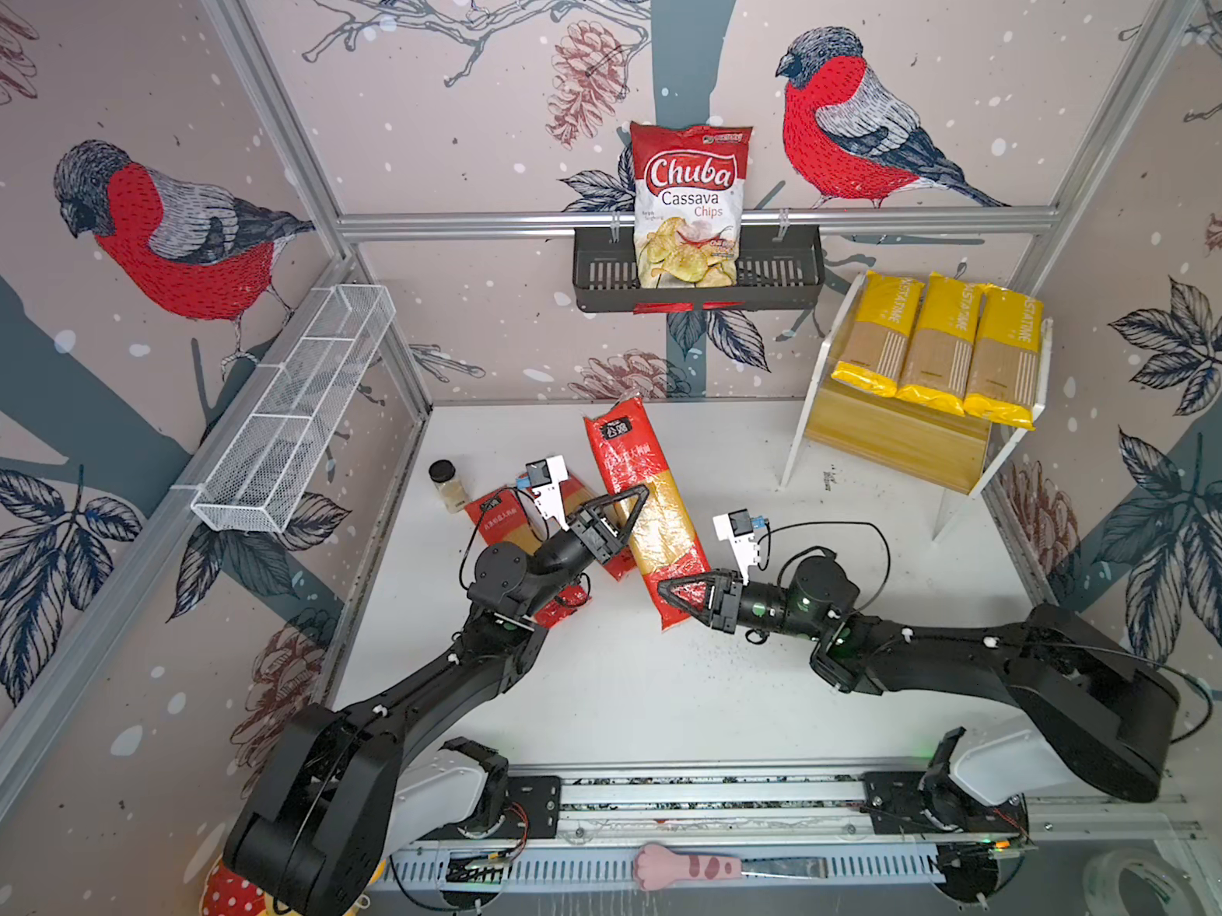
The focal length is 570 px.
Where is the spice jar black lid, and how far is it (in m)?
(441, 471), 1.001 m
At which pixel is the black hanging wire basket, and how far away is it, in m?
(782, 267), 0.962 m
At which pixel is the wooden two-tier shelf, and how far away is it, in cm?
(891, 431), 98.9 cm
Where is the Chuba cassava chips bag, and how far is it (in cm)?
(687, 218), 87.8 cm
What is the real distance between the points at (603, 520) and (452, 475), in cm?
45.4
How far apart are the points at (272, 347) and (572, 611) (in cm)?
58.9
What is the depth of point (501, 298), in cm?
109.4
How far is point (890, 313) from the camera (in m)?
0.85
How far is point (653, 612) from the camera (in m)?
0.71
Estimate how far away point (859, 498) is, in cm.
107.9
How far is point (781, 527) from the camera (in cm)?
71.7
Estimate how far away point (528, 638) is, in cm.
63.7
